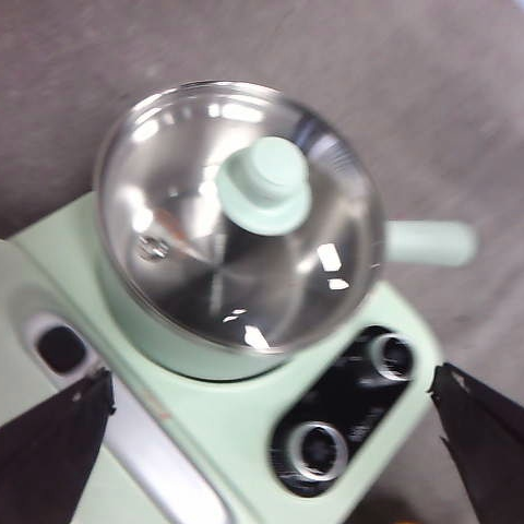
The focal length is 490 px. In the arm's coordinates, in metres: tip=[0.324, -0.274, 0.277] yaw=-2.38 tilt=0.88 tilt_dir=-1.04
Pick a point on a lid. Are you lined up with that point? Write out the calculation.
Lid: pixel (240, 213)
Where the gripper would land, going straight down: (191, 466)
Gap right in the image ≈ 0.003 m
Gap up in the image ≈ 0.102 m
Image right, in the arm's axes = (cos(yaw), sin(yaw)) = (cos(-2.38), sin(-2.38)) = (-0.724, -0.690)
Image up, in the arm's axes = (-sin(yaw), cos(yaw)) = (0.690, -0.724)
Move = gap right · image right + gap up · image up = 0.003 · (-0.724, -0.690) + 0.102 · (0.690, -0.724) = (0.068, -0.076) m
New position = tip + move = (0.324, -0.274) + (0.068, -0.076) = (0.392, -0.350) m
Distance to move = √(0.068² + (-0.076)²) = 0.102 m
Lined up (within 0.02 m)? 0.102 ≥ 0.02, so no
